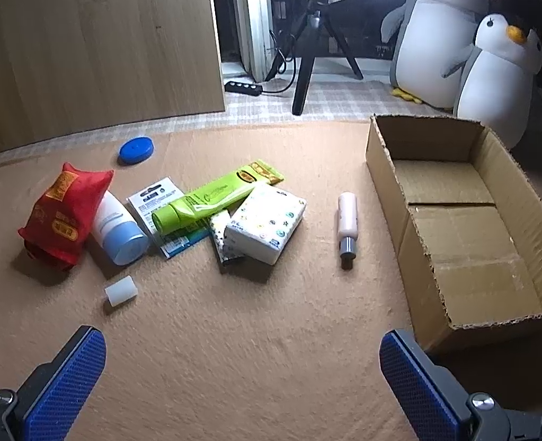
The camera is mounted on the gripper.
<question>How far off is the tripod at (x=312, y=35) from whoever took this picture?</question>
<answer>17.1 inches.</answer>
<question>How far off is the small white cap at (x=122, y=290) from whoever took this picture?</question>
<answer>11.0 inches.</answer>
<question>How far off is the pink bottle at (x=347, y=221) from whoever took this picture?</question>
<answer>12.3 inches.</answer>
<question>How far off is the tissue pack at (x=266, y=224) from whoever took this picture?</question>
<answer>11.7 inches.</answer>
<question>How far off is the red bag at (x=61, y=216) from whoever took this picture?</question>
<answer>11.4 inches.</answer>
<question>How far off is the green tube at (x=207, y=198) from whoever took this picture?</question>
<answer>13.5 inches.</answer>
